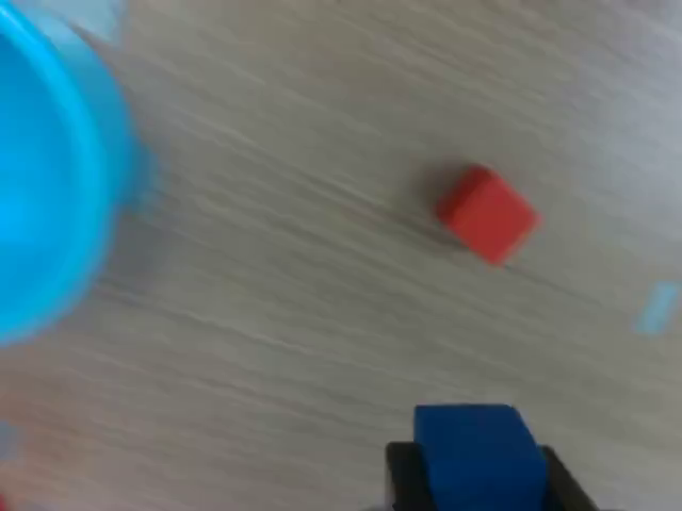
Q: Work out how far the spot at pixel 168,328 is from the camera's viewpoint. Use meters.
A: Roughly 0.266 meters from the viewpoint.
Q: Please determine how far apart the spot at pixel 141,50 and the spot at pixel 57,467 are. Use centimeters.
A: Roughly 17.9 centimeters.
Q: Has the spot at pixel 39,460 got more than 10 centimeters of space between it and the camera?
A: Yes.
